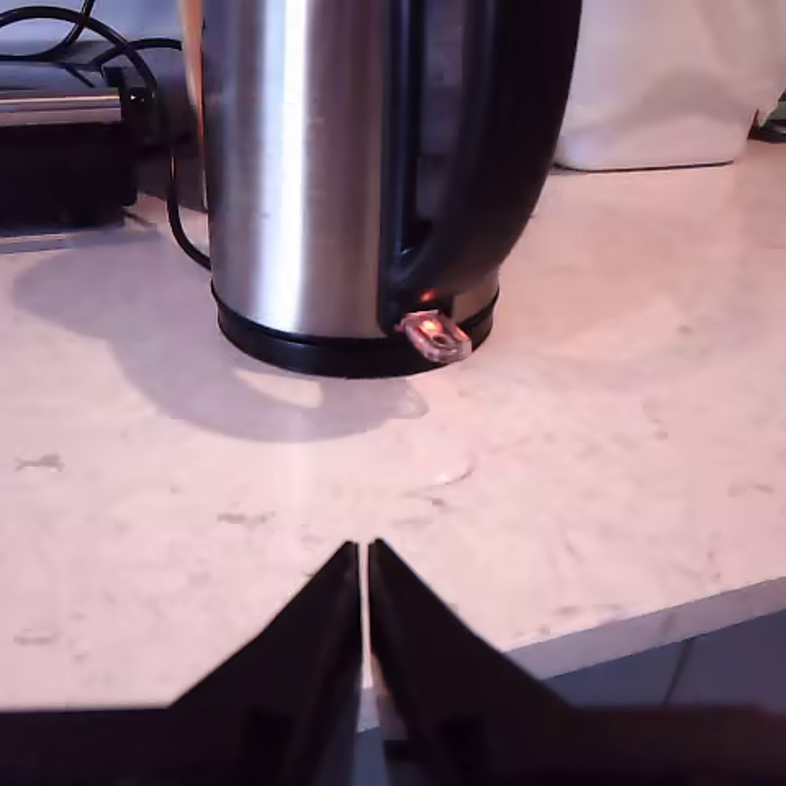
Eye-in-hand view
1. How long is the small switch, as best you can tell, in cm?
close to 2.9 cm
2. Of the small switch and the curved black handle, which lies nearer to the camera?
The curved black handle is closer to the camera.
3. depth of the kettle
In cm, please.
Around 29.4 cm.
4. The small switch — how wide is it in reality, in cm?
Roughly 2.0 cm.
